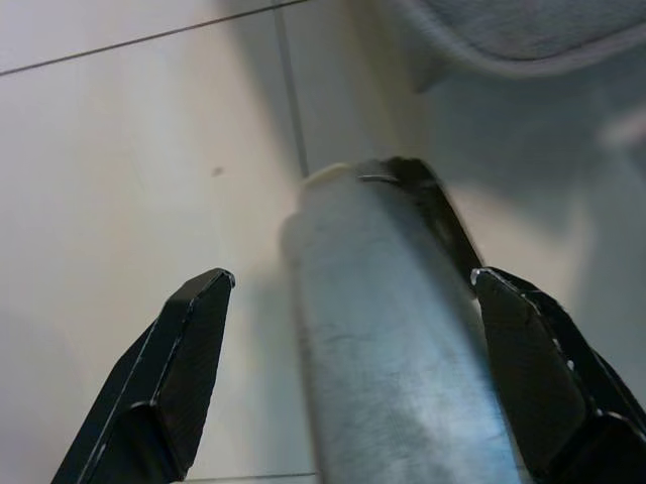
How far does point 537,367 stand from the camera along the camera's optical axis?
81mm

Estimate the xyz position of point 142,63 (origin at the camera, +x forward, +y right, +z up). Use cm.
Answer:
(50.5, -22.7, 22.1)

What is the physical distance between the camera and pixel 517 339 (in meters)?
0.089

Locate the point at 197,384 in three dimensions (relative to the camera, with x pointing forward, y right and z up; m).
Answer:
(0.084, -0.026, -0.029)

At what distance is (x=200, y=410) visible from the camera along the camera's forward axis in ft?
0.280

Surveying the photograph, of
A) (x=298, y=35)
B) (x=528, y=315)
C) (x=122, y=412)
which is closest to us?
(x=122, y=412)

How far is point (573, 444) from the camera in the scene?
71 millimetres

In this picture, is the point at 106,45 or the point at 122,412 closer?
the point at 122,412

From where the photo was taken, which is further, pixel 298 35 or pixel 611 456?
pixel 298 35

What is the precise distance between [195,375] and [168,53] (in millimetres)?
516

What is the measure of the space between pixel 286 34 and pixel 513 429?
48.1 cm

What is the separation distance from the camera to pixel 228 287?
0.111 meters

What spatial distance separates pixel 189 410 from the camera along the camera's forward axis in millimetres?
80

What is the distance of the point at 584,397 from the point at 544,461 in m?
0.018

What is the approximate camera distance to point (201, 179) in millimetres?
494

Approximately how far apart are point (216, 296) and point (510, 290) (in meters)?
0.070

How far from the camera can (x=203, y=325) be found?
8.9 centimetres

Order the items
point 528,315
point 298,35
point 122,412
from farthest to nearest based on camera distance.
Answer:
point 298,35, point 528,315, point 122,412

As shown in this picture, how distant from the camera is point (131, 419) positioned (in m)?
0.067

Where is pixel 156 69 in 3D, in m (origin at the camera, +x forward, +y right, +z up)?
(0.503, -0.209, 0.213)

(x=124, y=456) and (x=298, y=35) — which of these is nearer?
(x=124, y=456)

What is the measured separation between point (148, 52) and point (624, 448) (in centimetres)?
57.6

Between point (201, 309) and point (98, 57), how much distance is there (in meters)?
0.556
